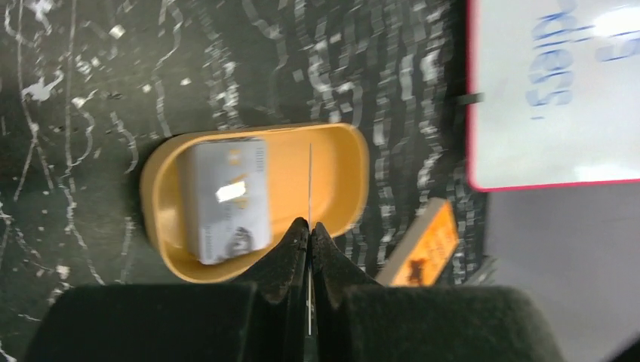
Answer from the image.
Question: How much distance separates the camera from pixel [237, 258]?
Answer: ~24.7 centimeters

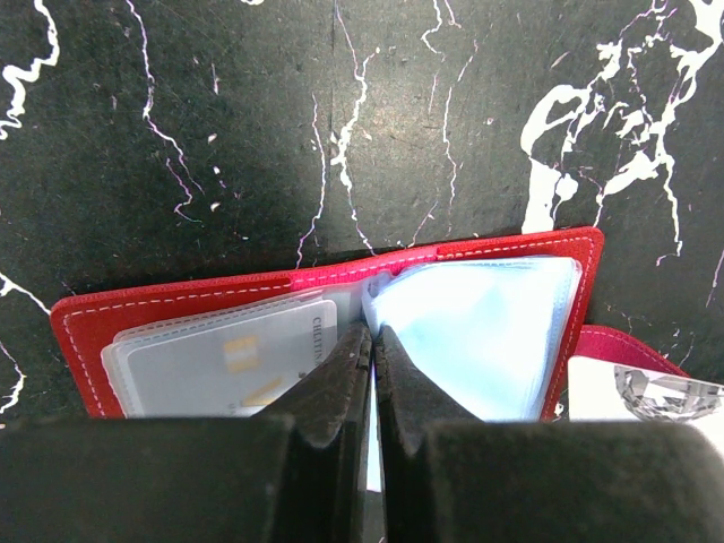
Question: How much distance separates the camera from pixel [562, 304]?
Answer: ~15.5 centimeters

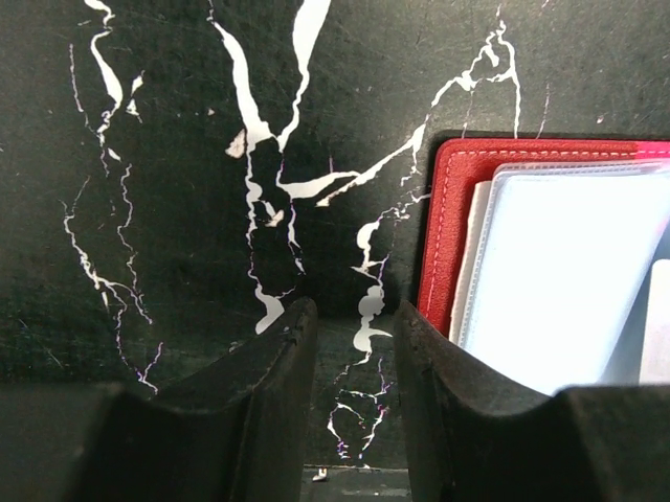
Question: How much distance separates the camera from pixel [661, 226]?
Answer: ~13.1 centimeters

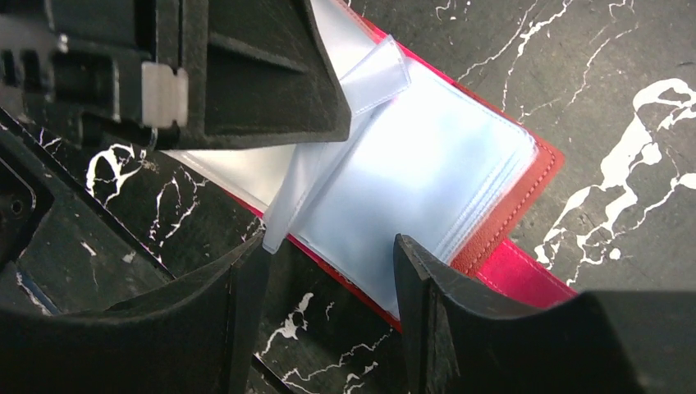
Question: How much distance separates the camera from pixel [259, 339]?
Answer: ~17.8 centimeters

